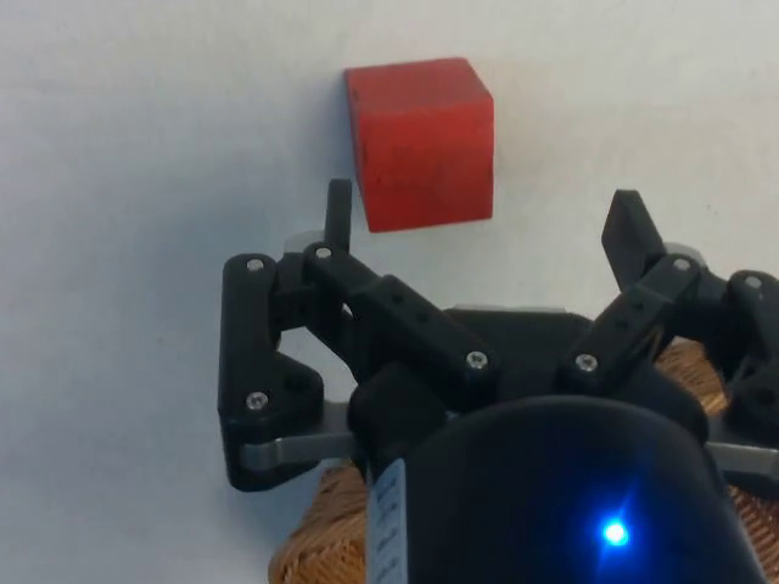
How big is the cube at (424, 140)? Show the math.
Actual span ~ 6.5 cm
Endpoints: (416, 62), (433, 226)
Span in pixels = sqrt((433 - 416)**2 + (226 - 62)**2) = 165 px
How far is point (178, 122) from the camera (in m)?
0.30
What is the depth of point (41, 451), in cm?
39.4
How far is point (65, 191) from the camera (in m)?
0.31
